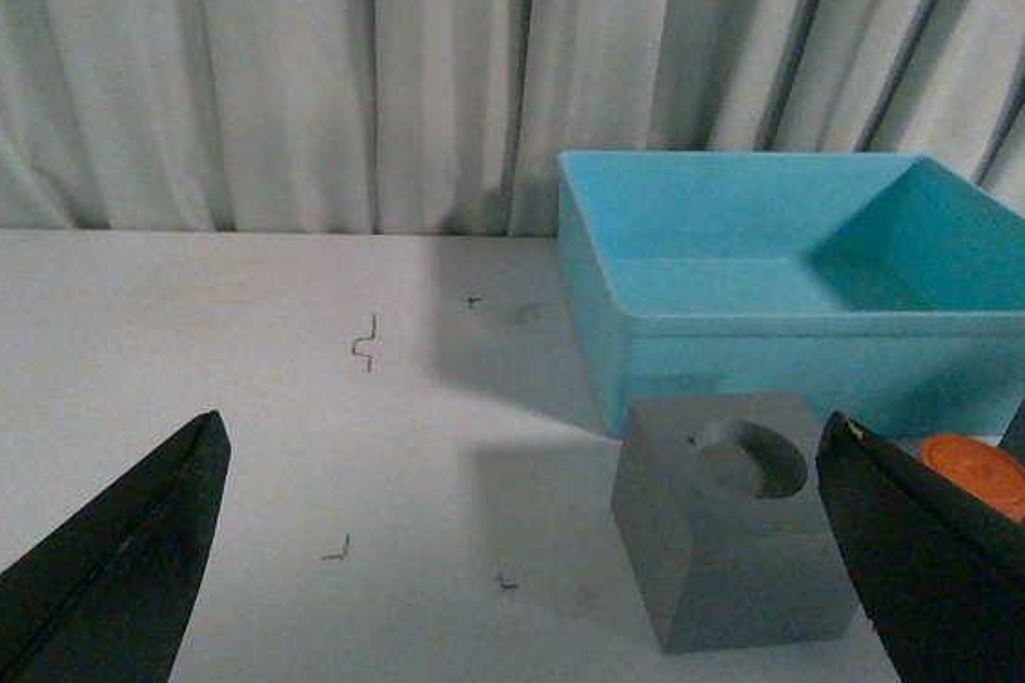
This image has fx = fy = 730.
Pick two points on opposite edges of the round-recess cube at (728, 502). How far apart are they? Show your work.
Real size ≈ 11.7 cm
Edges: (718, 396), (742, 646)
Apparent size = sqrt((742 - 718)^2 + (646 - 396)^2) = 251 px
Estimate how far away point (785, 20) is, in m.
0.570
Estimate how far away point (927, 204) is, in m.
0.593
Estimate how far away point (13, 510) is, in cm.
41.1
